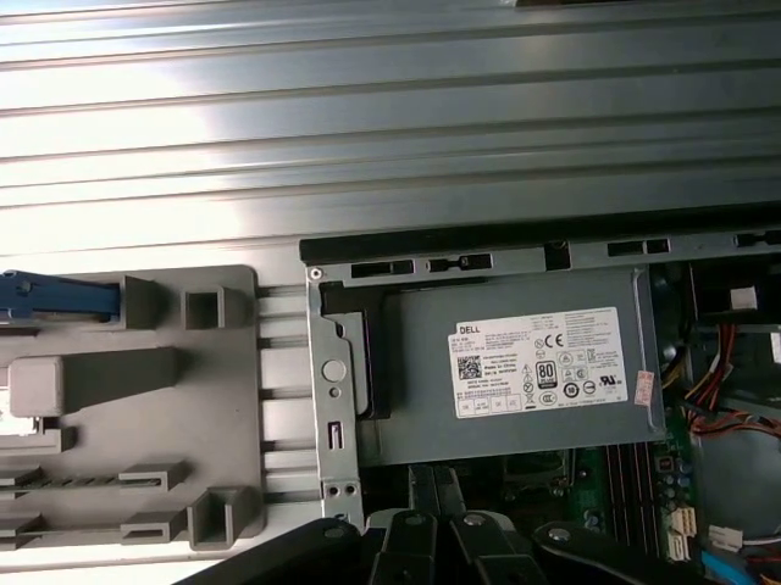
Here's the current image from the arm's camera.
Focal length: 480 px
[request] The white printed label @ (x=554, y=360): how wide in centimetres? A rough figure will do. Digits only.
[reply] 4
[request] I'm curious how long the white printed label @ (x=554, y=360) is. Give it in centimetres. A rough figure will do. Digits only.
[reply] 8
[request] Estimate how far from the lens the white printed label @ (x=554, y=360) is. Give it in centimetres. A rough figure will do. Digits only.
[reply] 22
